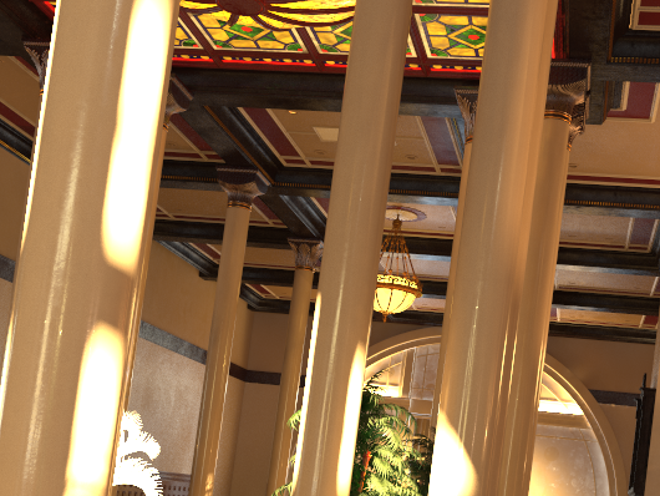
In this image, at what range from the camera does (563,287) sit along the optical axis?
23.2 m

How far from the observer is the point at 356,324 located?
6.47 metres

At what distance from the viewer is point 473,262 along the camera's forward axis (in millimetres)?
6362

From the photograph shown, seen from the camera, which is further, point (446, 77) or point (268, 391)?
point (268, 391)

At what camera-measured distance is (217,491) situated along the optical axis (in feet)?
91.0

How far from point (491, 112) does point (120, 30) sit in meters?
3.64

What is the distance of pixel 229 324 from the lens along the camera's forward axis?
1627 cm

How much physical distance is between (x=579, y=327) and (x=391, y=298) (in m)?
10.1

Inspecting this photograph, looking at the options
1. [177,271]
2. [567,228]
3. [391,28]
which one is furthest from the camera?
[177,271]

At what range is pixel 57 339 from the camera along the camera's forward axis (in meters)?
3.07

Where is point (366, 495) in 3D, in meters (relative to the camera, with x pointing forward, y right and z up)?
(6.90, 0.26, -1.60)

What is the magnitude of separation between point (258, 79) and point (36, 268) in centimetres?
1070

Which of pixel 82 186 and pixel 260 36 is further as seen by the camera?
pixel 260 36

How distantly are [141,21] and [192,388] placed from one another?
74.8 feet

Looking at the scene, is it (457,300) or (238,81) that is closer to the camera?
(457,300)

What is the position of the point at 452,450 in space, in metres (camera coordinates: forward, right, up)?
(6.11, 0.72, -1.15)

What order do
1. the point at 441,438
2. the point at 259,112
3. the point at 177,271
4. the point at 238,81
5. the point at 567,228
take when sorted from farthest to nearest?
1. the point at 177,271
2. the point at 567,228
3. the point at 259,112
4. the point at 238,81
5. the point at 441,438

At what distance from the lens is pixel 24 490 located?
117 inches

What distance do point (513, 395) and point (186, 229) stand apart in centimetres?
1200

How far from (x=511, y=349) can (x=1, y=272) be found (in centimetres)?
1201

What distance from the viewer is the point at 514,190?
254 inches

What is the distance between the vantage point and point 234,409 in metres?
28.7

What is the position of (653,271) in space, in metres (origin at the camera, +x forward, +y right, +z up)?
(19.56, 5.85, -0.40)
